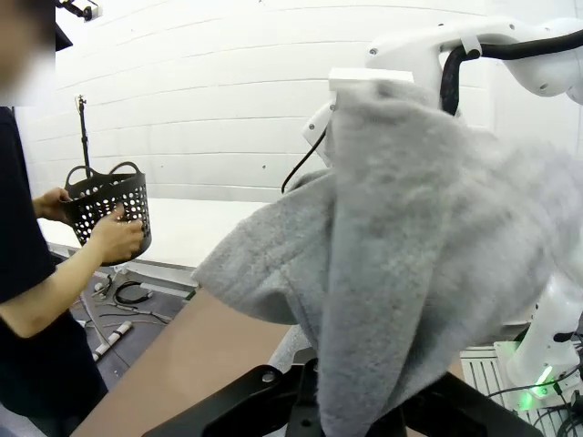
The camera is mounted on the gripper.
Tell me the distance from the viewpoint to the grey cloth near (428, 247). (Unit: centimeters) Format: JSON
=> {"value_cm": 6.9}
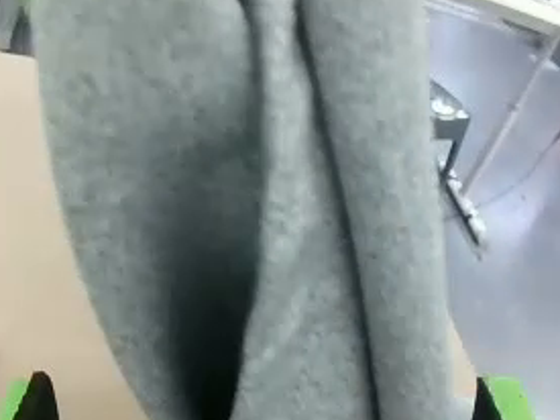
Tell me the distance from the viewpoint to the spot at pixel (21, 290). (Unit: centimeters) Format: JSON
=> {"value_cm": 56.6}
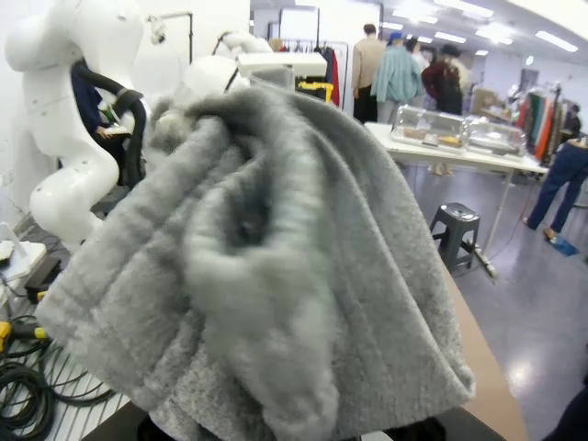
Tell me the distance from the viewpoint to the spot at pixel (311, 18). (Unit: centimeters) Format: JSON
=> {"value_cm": 406.3}
